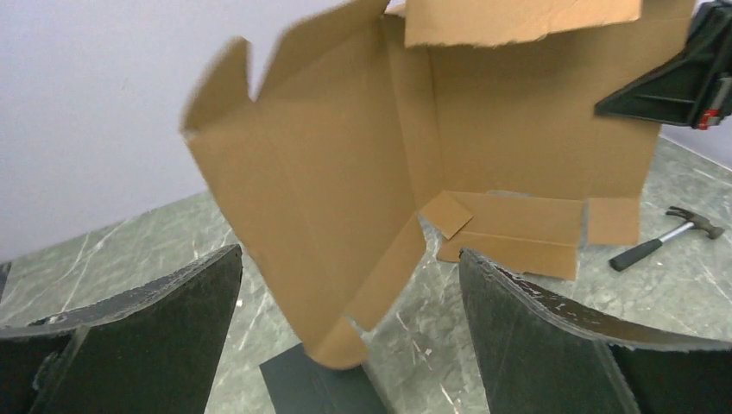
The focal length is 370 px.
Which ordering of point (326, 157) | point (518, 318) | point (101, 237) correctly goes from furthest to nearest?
point (101, 237) > point (326, 157) > point (518, 318)

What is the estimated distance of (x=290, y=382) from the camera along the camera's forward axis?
0.401 m

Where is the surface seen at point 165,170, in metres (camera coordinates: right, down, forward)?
(-0.343, -0.067, 0.637)

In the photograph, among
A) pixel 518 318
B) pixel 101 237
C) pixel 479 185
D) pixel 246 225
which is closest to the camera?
pixel 518 318

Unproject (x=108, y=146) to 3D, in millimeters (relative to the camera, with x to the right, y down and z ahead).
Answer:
(-399, -98, 574)

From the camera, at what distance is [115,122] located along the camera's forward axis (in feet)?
1.831

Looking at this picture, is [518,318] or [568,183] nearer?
[518,318]

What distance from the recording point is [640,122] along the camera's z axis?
388 millimetres

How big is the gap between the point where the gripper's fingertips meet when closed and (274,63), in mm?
158

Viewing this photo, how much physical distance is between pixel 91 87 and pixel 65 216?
0.233 metres

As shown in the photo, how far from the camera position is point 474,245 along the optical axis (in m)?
0.526

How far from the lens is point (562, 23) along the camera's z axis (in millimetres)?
283

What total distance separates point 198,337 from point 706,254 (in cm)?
63.5

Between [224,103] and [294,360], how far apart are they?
0.301 metres

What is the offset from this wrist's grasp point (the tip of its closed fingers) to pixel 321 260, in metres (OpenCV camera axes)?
(-0.035, 0.030, 0.204)

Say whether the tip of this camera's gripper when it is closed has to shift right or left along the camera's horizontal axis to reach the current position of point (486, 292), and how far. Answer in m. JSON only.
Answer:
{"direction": "right", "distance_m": 0.044}

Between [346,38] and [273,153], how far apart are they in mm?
120

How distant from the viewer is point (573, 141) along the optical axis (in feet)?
1.389

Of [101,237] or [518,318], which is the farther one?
[101,237]

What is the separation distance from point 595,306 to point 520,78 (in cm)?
29.0

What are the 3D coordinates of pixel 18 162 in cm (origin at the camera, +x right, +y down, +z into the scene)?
(-50.4, -6.8, 53.6)

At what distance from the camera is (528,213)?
1.641ft

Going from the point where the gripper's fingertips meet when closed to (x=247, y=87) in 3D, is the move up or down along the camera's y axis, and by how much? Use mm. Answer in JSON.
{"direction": "up", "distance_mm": 96}

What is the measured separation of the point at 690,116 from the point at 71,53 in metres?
0.722

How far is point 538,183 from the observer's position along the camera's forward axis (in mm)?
475

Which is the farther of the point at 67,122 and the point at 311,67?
the point at 67,122

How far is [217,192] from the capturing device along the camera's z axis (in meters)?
0.246
